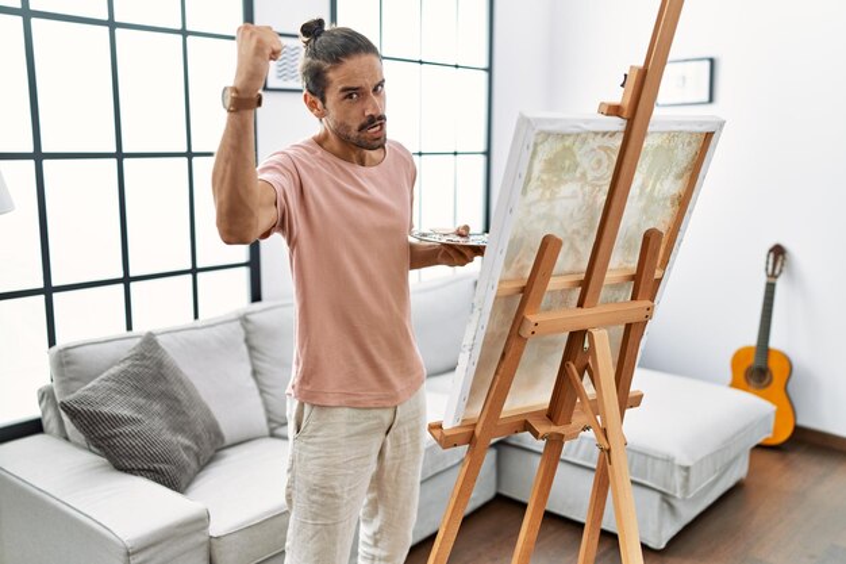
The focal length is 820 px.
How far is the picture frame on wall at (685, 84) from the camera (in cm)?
407.4
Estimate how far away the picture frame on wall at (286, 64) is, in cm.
317.2
